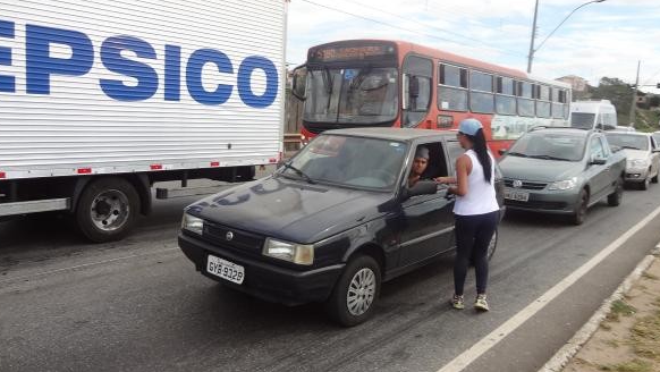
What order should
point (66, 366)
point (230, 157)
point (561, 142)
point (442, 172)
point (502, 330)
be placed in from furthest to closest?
point (561, 142)
point (230, 157)
point (442, 172)
point (502, 330)
point (66, 366)

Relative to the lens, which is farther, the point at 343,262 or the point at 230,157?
the point at 230,157

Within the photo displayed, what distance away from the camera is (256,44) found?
26.4 ft

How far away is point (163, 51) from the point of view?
688cm

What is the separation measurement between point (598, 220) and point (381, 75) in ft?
15.8

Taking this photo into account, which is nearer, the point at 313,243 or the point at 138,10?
the point at 313,243

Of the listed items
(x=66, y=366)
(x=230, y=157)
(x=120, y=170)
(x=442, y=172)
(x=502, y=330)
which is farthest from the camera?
(x=230, y=157)

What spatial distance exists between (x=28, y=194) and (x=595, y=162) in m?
8.83

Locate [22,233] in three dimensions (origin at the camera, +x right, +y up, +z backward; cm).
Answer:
(-410, -63, -705)

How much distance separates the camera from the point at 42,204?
20.1 feet

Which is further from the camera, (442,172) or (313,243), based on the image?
(442,172)

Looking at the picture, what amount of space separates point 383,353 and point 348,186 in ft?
5.23

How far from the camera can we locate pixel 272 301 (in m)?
4.03

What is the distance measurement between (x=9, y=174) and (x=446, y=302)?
4.78m

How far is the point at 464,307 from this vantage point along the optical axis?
4.96m

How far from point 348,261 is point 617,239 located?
568 centimetres

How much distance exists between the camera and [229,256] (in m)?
4.21

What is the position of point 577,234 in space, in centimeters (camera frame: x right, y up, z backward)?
(390, -76, -838)

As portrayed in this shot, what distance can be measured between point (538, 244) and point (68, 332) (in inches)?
240

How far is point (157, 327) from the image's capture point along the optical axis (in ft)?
13.9

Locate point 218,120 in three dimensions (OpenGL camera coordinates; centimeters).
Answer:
(-162, 95, -768)

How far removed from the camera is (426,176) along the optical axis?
18.3ft

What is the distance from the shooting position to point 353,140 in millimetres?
5508
